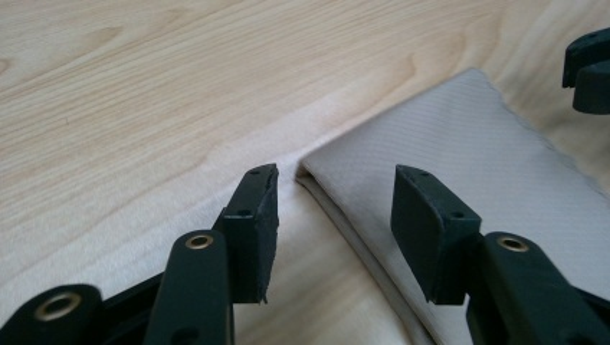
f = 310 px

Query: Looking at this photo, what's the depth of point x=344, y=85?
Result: The depth is 6.5 in.
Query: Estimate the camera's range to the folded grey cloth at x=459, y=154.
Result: 5.9 in from the camera.
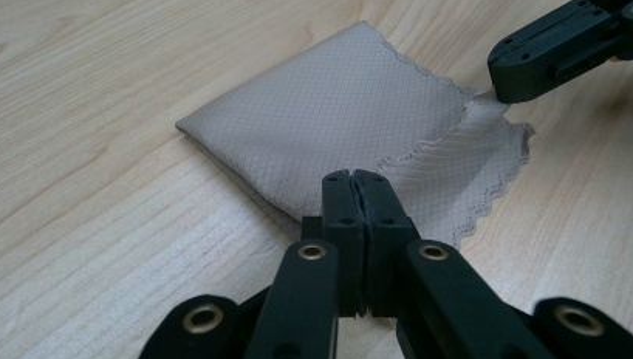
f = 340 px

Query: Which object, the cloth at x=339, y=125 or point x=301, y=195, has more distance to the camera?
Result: My answer is the cloth at x=339, y=125.
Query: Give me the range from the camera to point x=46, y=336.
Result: Looks like 4.3 in.
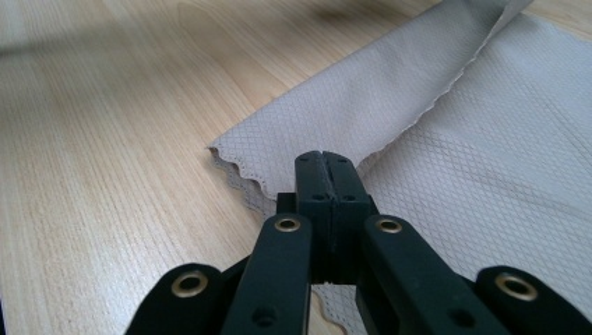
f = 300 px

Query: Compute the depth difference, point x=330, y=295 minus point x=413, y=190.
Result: Something like -1.2 in.
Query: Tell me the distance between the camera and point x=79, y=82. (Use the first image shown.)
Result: Somewhere near 5.6 in.
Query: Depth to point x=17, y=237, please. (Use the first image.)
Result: Around 4.2 in.
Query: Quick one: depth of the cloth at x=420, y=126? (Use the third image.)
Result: Roughly 6.2 in.
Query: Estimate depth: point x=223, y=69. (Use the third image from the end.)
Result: Estimated at 6.3 in.
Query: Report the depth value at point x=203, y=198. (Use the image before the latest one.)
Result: I'd estimate 5.5 in.
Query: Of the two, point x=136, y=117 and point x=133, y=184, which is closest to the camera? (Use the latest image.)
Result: Point x=133, y=184, I think.
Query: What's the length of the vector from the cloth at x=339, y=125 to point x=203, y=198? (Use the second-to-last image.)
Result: About 2.8 in.
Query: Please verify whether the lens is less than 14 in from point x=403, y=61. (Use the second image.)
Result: yes
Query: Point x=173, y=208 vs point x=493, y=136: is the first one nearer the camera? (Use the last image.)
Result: yes
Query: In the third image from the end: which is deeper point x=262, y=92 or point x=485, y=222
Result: I think point x=262, y=92.
